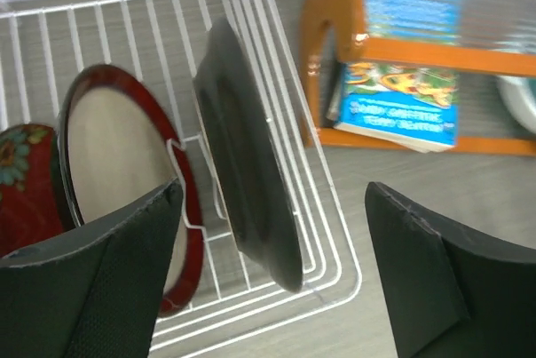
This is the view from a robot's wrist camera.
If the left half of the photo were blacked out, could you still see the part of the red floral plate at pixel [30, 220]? no
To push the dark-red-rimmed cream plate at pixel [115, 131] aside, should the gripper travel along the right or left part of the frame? left
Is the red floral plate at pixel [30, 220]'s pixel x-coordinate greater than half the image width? no
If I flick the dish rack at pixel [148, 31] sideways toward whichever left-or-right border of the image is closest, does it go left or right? left
